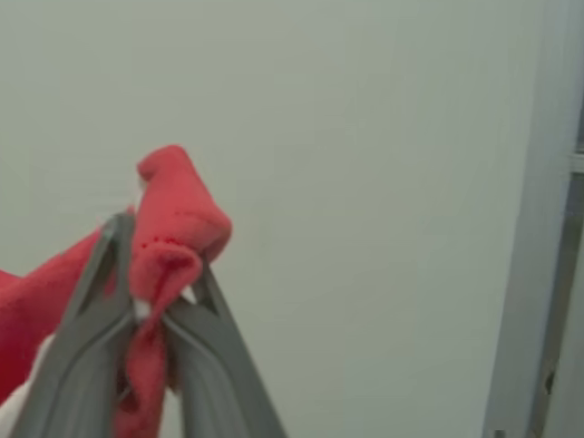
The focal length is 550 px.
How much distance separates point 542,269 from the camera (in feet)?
1.85

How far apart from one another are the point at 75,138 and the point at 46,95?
0.08 meters

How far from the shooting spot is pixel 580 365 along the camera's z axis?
1.838 feet

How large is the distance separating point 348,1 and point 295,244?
256 millimetres

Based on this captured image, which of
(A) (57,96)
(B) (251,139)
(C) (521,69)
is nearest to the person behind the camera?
(C) (521,69)

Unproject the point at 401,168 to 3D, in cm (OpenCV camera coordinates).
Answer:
(10.1, -4.9, 57.9)

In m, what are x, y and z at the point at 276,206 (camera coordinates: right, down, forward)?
(-0.017, -0.013, 0.623)

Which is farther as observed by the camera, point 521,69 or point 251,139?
point 251,139

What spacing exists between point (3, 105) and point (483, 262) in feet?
1.95

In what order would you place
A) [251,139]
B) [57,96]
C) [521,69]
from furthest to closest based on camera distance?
[57,96]
[251,139]
[521,69]

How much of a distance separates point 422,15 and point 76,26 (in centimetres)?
39.1

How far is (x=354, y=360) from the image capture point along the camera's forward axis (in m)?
0.63

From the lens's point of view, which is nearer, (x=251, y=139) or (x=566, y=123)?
(x=566, y=123)

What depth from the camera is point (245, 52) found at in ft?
1.87

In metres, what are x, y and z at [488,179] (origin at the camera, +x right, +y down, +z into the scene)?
(0.172, -0.037, 0.567)

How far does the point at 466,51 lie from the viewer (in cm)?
52.9

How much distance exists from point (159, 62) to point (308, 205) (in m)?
0.23

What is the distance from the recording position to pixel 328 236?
623 millimetres

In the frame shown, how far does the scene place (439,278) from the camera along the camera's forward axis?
594 mm

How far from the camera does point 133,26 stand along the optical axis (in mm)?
608

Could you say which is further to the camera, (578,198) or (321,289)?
(321,289)

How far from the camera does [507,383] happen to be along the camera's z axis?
0.58 meters

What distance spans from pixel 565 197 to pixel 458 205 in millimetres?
82
